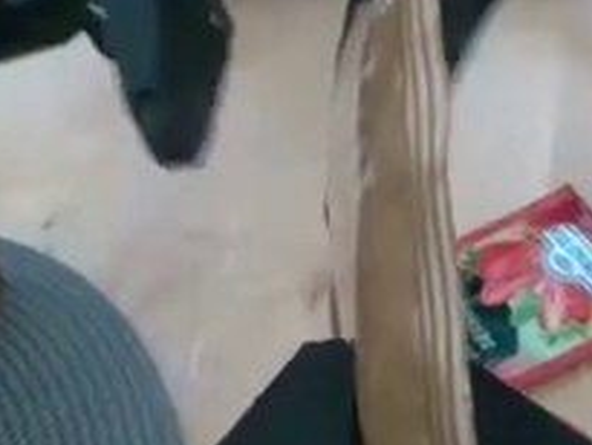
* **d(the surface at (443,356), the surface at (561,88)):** 31.2 cm
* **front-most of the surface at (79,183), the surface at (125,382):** the surface at (125,382)
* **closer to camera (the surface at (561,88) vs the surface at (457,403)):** the surface at (457,403)
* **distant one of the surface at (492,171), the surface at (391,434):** the surface at (492,171)
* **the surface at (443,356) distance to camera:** 7.8 cm
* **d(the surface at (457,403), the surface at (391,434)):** 0.7 cm
